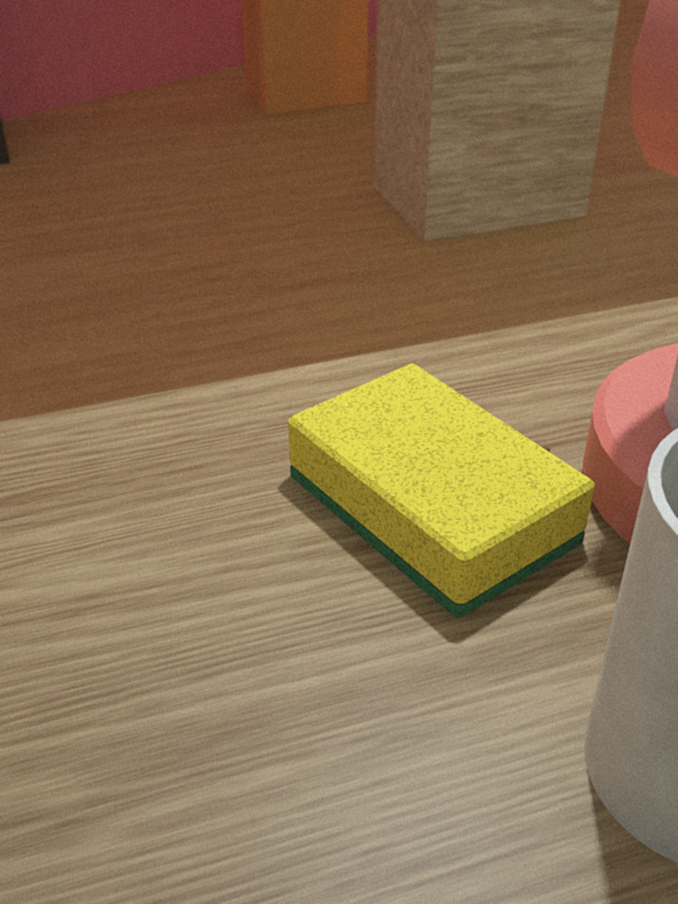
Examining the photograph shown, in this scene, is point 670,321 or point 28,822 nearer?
point 28,822

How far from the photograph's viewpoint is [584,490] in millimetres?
370

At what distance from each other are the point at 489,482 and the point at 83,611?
0.504 feet

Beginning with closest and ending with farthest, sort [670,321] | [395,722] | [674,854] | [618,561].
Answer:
[674,854]
[395,722]
[618,561]
[670,321]

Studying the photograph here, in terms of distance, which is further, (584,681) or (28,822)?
(584,681)

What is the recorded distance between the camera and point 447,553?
1.136ft

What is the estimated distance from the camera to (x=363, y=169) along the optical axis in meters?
2.713

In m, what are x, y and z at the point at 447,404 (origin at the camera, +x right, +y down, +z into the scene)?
(0.044, -0.019, 0.410)

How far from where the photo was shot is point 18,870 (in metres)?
0.284

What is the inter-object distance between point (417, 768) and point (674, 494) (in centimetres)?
11.3

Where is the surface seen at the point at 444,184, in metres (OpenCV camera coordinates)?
(0.238, -0.603, 2.291)

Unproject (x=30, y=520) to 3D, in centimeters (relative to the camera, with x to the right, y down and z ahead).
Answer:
(-12.2, 2.7, 40.1)

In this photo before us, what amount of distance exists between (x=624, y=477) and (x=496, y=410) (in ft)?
0.313

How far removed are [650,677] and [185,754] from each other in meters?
0.143

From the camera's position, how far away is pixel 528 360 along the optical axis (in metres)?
0.493

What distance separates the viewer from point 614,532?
395 millimetres

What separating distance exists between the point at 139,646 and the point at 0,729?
52 mm

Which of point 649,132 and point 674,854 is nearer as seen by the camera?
point 674,854

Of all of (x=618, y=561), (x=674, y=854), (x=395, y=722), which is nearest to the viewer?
(x=674, y=854)

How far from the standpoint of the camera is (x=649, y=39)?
1.032 ft

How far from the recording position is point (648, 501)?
249 millimetres

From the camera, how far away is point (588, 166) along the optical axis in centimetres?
238.8
